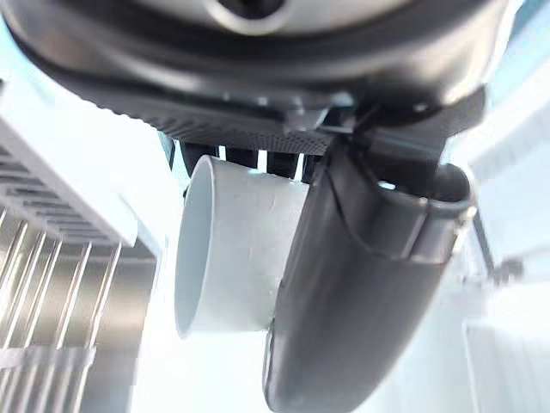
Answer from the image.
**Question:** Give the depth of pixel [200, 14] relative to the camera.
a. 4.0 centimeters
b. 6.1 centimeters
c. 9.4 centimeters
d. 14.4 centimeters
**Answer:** a

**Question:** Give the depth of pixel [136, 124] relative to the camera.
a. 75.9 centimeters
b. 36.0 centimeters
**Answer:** b

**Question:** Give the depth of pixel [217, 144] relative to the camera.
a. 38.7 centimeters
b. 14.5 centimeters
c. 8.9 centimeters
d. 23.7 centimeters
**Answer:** c

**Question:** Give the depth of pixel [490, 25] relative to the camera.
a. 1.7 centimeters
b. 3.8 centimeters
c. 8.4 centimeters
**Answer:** b

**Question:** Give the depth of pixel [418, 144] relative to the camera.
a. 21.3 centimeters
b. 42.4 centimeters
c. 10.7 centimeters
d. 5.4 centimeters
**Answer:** d

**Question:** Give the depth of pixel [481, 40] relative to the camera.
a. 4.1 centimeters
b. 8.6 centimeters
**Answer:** a

